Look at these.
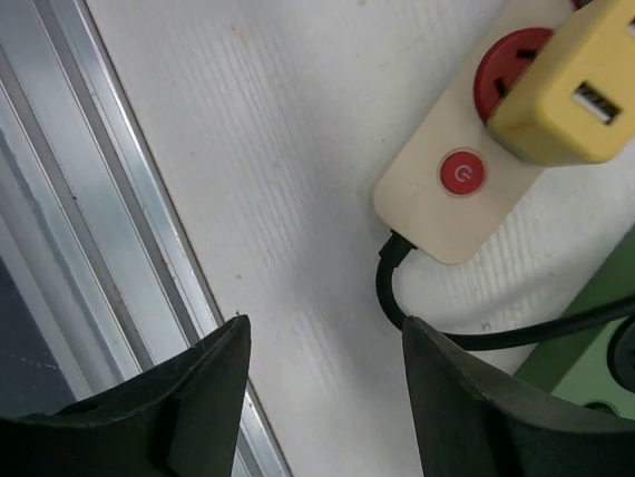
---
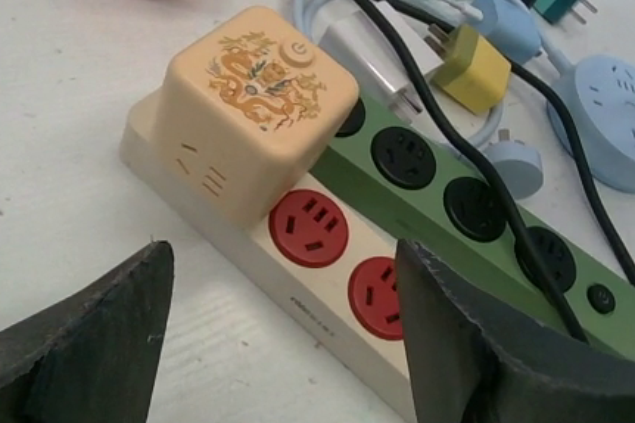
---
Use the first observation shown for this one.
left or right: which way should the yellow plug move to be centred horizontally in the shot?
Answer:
left
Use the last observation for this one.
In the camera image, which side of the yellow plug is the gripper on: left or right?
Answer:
left
